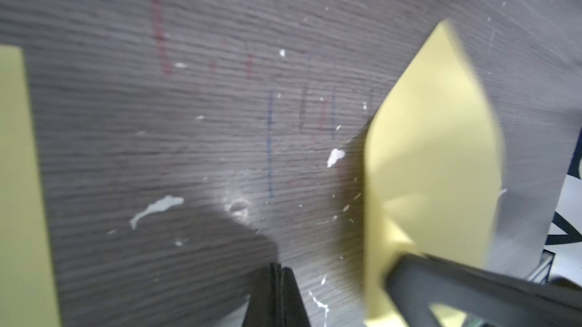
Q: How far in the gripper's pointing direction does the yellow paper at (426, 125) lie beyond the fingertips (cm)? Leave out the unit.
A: 5.0
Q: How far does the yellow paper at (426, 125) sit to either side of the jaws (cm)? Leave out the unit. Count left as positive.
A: -8.4
